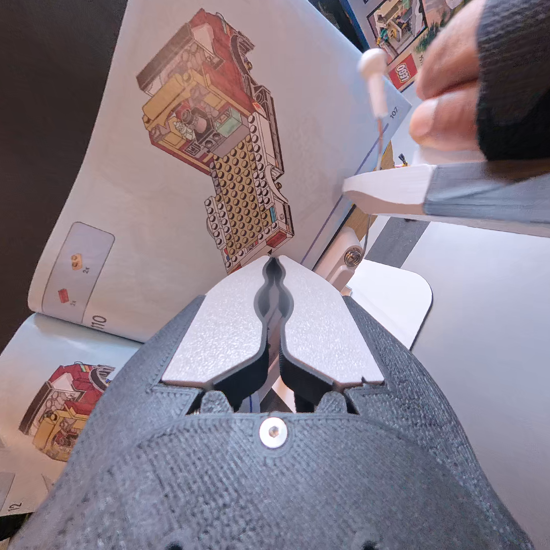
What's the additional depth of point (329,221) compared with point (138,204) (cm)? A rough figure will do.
3 cm
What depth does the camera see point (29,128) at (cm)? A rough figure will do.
9 cm
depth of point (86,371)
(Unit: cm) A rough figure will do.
12 cm
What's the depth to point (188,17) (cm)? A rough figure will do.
9 cm
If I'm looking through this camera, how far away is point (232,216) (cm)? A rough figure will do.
13 cm
